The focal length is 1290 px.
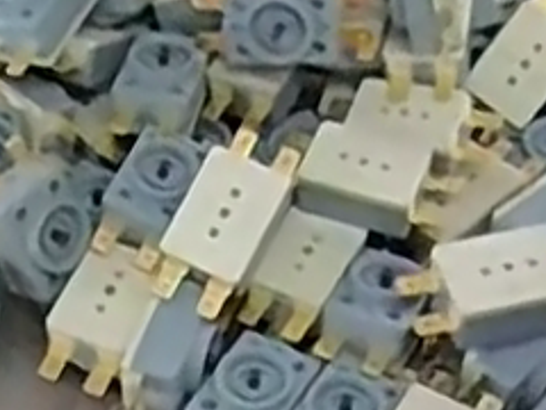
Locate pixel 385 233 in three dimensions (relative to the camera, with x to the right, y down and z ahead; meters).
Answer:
(0.036, 0.009, 0.418)

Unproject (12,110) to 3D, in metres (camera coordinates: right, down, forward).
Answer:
(-0.085, -0.031, 0.421)

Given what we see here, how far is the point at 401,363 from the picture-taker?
38.6 cm

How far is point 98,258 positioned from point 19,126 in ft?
0.18

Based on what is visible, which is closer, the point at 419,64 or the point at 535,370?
the point at 535,370

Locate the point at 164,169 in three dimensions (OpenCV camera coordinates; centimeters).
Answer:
(-3.4, -1.1, 40.9)

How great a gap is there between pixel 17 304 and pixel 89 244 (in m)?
0.04

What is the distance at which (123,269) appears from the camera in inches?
15.68

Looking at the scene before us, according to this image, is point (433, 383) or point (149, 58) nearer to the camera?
point (433, 383)

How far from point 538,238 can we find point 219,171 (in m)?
0.10

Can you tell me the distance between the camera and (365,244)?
1.360 ft

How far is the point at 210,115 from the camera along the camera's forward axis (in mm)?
446

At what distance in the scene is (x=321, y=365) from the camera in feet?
1.25

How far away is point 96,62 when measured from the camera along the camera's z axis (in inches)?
17.40

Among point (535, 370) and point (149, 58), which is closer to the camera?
point (535, 370)

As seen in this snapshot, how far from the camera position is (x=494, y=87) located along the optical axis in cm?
45.2

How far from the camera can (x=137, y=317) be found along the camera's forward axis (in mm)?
392

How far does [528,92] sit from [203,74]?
11.3 centimetres

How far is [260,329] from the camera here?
15.64 inches

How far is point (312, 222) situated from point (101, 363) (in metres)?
0.08

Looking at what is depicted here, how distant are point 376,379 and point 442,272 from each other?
0.04 metres
